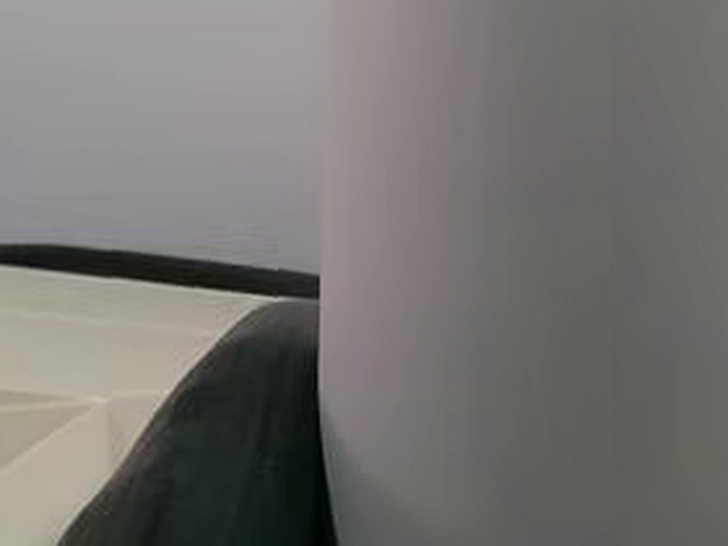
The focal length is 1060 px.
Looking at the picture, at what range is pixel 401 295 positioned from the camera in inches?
2.46

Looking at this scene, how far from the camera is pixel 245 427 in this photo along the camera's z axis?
6.5cm

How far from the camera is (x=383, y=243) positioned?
0.063 meters

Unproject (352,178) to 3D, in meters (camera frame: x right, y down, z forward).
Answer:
(-0.001, -0.006, 0.066)

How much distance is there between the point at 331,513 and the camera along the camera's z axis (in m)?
0.068

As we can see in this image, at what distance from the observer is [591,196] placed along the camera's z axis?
0.187 ft

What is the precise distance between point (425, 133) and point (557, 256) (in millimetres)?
10

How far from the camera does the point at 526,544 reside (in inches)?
2.41

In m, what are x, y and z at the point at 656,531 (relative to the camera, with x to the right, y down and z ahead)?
(0.017, 0.015, 0.061)

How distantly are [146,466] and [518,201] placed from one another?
2.7 cm

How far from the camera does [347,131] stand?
6.5 centimetres

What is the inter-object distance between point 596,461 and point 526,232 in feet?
0.045

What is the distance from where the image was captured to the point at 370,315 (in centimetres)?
6.5

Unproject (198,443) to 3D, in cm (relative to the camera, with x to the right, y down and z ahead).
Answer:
(-1.0, 1.0, 6.4)

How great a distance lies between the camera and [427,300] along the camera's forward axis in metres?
0.061
